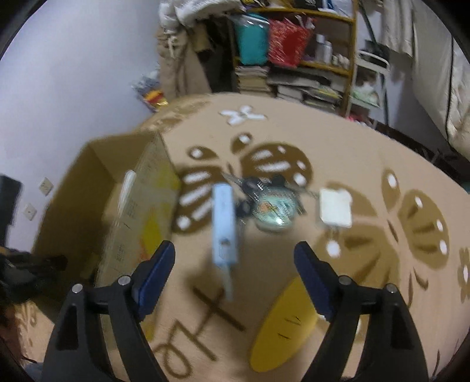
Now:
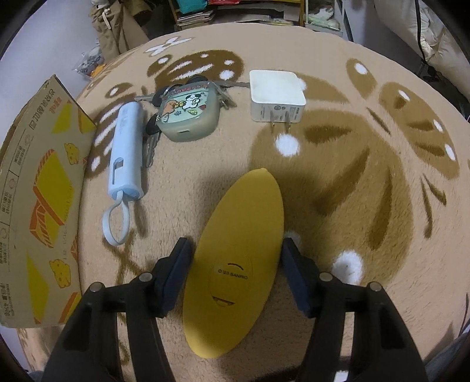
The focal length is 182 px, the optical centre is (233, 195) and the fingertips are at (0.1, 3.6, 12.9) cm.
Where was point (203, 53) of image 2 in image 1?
[280, 146]
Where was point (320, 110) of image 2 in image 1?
[356, 223]
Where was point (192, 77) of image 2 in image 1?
[274, 174]
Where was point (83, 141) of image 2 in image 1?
[173, 198]
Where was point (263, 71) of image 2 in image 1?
[330, 192]
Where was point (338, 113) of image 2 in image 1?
[368, 226]
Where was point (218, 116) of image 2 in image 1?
[294, 220]
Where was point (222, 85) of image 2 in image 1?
[297, 190]
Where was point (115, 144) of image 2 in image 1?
[217, 223]
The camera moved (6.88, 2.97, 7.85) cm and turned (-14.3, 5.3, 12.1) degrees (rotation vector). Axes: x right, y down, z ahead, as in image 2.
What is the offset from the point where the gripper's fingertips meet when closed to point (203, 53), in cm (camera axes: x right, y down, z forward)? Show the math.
Match in image 1: (280, 146)
Lens distortion: too large to triangulate
Depth by eye: about 19.6 cm
Right of the camera: about -4.3 cm
Down from the camera: about -19.9 cm
Offset = (right, down, depth) - fingertips = (-4.3, -19.9, 19.6) - (0.1, 3.6, 12.9) = (-4.4, -23.5, 6.7) cm
Between the fingers? no
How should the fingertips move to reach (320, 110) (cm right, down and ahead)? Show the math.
Match in image 1: (356, 223)
Lens distortion: too large to triangulate
Depth by eye: about 14.0 cm
Right of the camera: about 7.9 cm
Down from the camera: about -7.8 cm
Offset = (right, down, depth) - fingertips = (7.9, -7.8, 14.0) - (0.1, 3.6, 12.9) = (7.8, -11.4, 1.1) cm
Between the fingers? no
